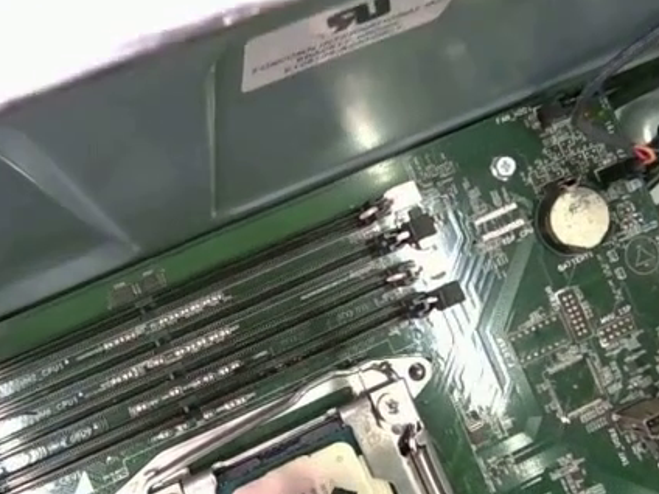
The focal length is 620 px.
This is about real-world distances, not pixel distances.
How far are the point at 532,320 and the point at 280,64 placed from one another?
0.479 feet

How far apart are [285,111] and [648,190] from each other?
15.8 cm

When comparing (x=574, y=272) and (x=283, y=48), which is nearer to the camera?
(x=283, y=48)

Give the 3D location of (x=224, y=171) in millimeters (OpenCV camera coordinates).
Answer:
(-21, -15, 124)

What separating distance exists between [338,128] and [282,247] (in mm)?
60

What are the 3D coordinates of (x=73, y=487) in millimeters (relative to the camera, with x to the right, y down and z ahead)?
(-73, 69, 167)

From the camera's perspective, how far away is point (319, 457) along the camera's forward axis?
173 mm

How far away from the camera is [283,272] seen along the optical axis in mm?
184

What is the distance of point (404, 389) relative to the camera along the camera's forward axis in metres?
0.18

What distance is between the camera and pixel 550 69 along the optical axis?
17.7cm

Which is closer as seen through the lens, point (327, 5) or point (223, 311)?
point (327, 5)

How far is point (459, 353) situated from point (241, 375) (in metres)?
0.07

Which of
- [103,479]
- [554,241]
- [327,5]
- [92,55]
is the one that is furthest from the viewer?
[554,241]

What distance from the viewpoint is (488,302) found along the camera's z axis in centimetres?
19.7

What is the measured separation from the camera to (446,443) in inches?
7.44

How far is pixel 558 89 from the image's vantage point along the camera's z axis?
0.21 metres

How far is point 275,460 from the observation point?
0.17 m

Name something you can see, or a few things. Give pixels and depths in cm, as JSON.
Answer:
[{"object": "cpu", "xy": [308, 485], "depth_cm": 17.2}]
